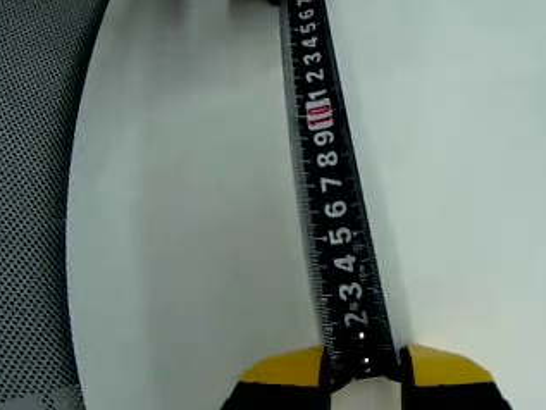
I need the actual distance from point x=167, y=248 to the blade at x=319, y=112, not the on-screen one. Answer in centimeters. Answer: 9.3
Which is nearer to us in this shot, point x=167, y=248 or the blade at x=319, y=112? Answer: blade at x=319, y=112
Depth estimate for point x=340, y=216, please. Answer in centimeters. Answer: 12.9
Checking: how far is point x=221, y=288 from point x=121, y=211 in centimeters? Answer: 7.3
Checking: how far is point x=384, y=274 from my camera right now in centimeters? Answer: 13.3
